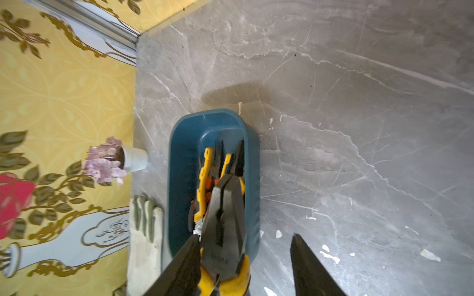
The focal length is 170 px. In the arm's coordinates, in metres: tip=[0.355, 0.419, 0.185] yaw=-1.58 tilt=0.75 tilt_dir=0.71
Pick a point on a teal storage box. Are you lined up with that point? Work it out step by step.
Teal storage box: pixel (179, 179)
Spot straight below the gripper: (305, 195)
Offset right in the image ≈ -0.216 m
Offset up in the image ≈ 0.012 m
Image right, in the arm's axes = (cos(yaw), sin(yaw)) = (cos(-1.58), sin(-1.58)) = (-0.009, -1.000)
Image up, in the arm's axes = (-sin(yaw), cos(yaw)) = (1.000, -0.009)
Move = offset right · image right + offset up · image up = -0.216 · (-0.009, -1.000) + 0.012 · (1.000, -0.009) = (0.014, 0.216) m
Target = tip + move = (0.355, 0.419) + (0.014, 0.216) = (0.369, 0.635) m
Distance to move = √(0.014² + 0.216²) = 0.216 m
Lined up (within 0.02 m)? 0.216 ≥ 0.02, so no
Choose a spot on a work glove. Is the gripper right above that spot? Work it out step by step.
Work glove: pixel (145, 231)
Spot straight below the gripper: (305, 195)
Offset right in the image ≈ -0.384 m
Offset up in the image ≈ -0.121 m
Image right, in the arm's axes = (cos(yaw), sin(yaw)) = (cos(-1.58), sin(-1.58)) = (-0.009, -1.000)
Image up, in the arm's axes = (-sin(yaw), cos(yaw)) = (1.000, -0.009)
Move = offset right · image right + offset up · image up = -0.384 · (-0.009, -1.000) + (-0.121) · (1.000, -0.009) = (-0.118, 0.385) m
Target = tip + move = (0.355, 0.419) + (-0.118, 0.385) = (0.237, 0.804) m
Distance to move = √((-0.118)² + 0.385²) = 0.403 m
Lined up (within 0.02 m)? 0.403 ≥ 0.02, so no
